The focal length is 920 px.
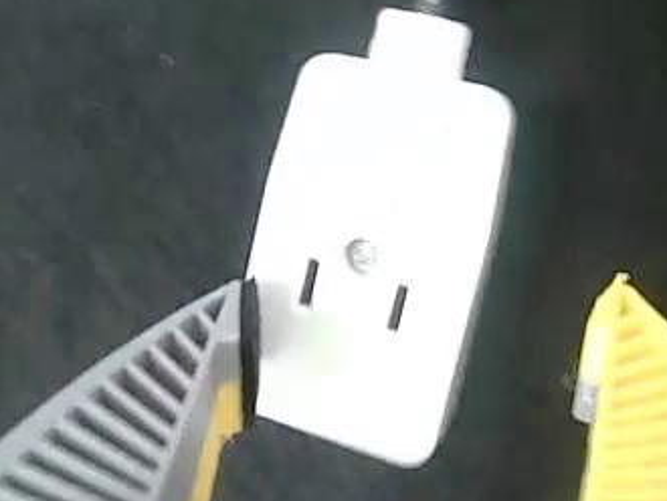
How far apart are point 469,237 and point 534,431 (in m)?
0.037

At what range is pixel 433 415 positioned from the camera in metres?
0.123

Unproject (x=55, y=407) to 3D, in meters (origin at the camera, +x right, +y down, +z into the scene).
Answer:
(-0.030, 0.017, 0.100)

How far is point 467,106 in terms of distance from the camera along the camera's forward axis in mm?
118

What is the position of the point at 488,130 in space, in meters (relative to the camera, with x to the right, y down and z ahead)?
(0.020, -0.015, 0.118)

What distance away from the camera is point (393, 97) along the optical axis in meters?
0.119

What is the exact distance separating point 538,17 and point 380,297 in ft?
0.152

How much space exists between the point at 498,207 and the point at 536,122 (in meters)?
0.017

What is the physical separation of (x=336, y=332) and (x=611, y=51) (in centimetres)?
5.6

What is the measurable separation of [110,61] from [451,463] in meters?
0.079

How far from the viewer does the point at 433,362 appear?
0.122 metres

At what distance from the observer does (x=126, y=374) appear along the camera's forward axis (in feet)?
0.349

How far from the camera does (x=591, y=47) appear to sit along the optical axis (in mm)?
130

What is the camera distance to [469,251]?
0.394 ft

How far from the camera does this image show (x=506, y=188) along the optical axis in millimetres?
131

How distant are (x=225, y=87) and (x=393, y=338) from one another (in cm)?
4.4

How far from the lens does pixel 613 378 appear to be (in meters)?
0.112

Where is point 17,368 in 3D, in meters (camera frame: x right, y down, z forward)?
(-0.048, 0.018, 0.141)
